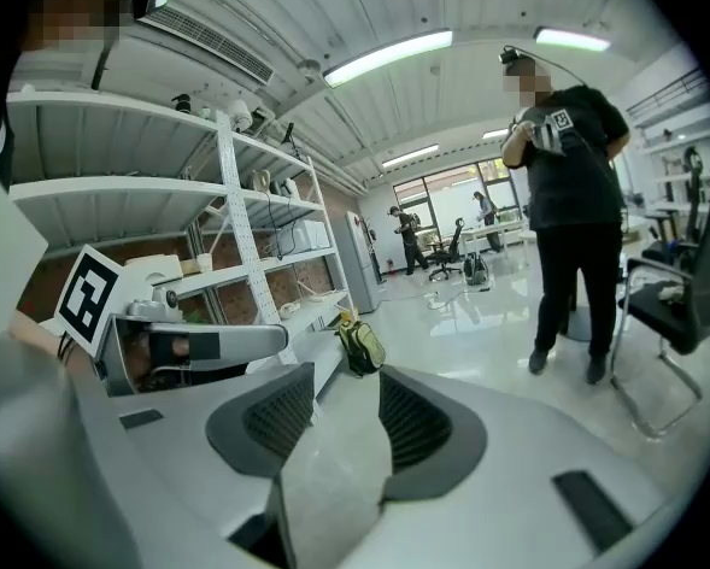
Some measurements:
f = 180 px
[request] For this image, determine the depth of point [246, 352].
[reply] 12.2 centimeters
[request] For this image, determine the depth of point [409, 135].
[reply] 268.2 centimeters
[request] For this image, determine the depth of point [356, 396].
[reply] 113.2 centimeters
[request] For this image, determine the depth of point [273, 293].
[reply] 169.7 centimeters
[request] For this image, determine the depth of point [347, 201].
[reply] 426.0 centimeters
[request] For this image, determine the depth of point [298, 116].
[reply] 175.1 centimeters
